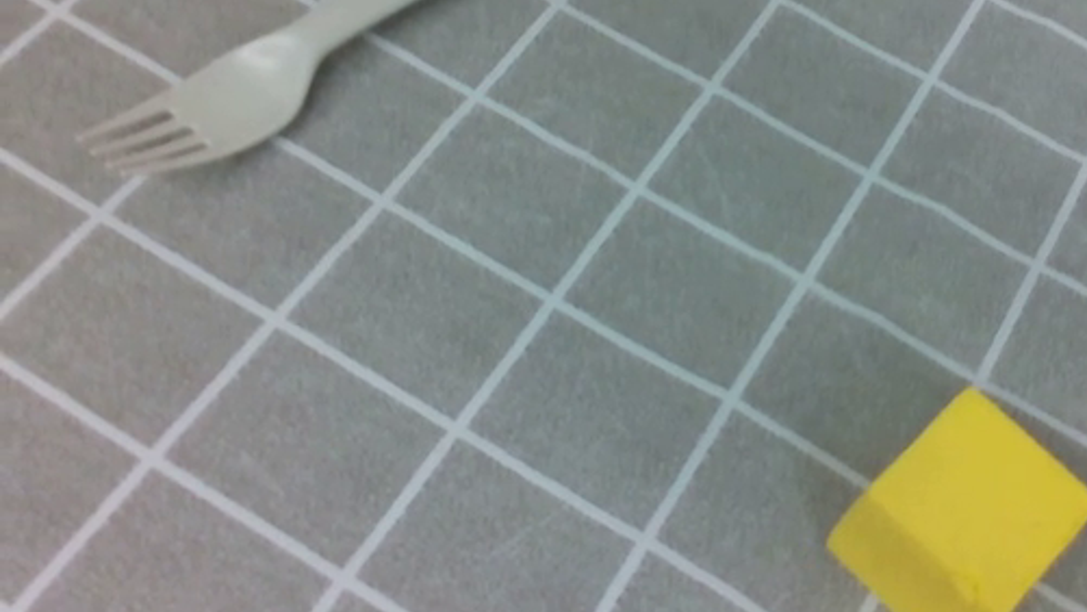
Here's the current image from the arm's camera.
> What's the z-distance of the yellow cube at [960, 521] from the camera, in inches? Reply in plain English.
From where the picture was taken, the yellow cube at [960, 521] is about 9.7in away.
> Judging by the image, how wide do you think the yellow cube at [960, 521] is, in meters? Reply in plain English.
Side to side, the width of the yellow cube at [960, 521] is about 0.045m.
